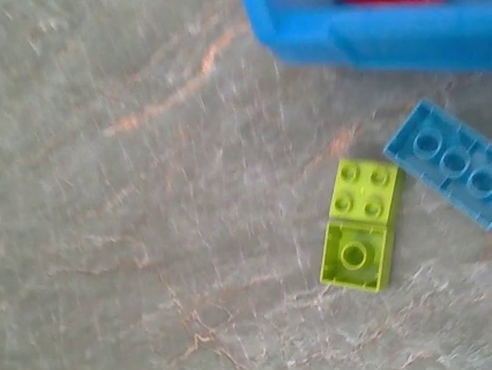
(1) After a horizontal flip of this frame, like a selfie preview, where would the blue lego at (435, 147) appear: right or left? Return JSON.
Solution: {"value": "left"}
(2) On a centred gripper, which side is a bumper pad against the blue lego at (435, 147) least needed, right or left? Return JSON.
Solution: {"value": "left"}
